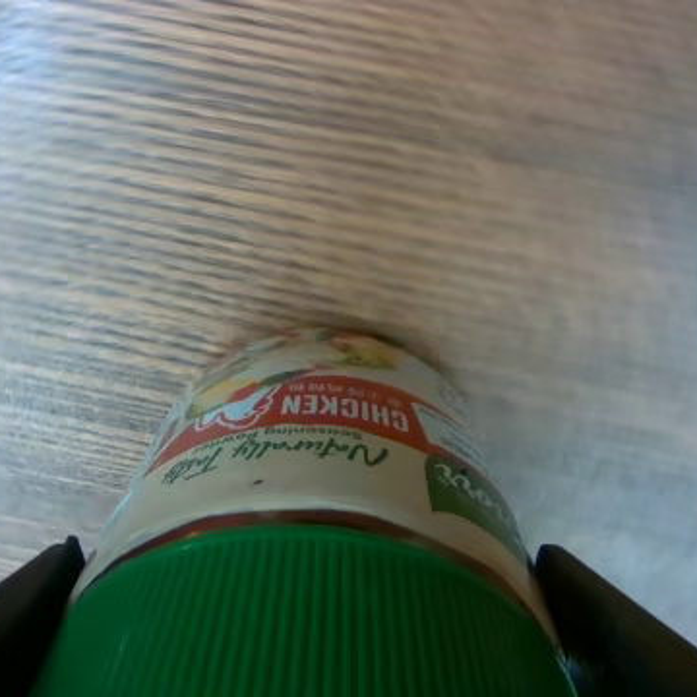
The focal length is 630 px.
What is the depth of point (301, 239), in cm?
11.8
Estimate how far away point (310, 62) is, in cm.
10.7
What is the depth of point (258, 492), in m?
0.07
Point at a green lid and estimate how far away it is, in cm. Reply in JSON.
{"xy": [266, 608], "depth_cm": 5.7}
